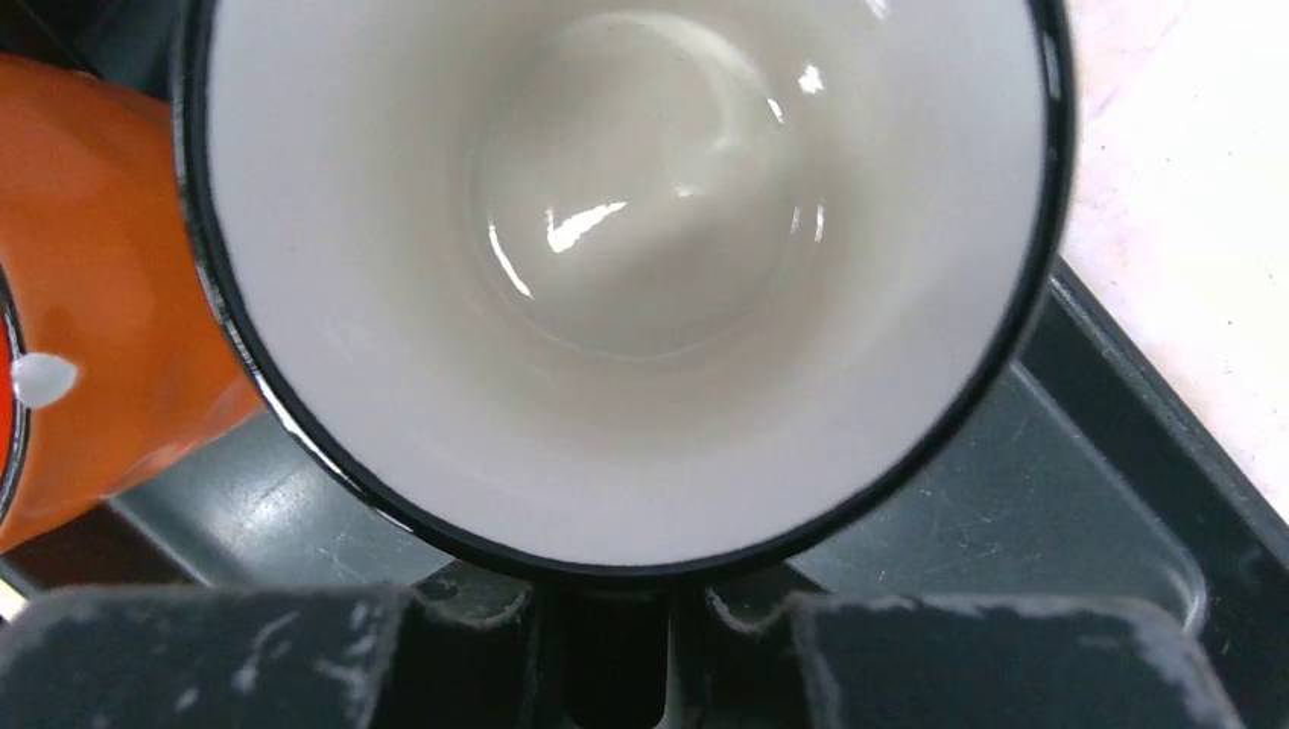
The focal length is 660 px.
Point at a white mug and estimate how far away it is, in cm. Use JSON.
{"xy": [623, 246], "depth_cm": 12.7}
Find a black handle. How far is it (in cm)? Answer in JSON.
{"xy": [614, 623], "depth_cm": 8.8}
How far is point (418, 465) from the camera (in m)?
0.080
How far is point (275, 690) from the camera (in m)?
0.030
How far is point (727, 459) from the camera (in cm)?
8.4
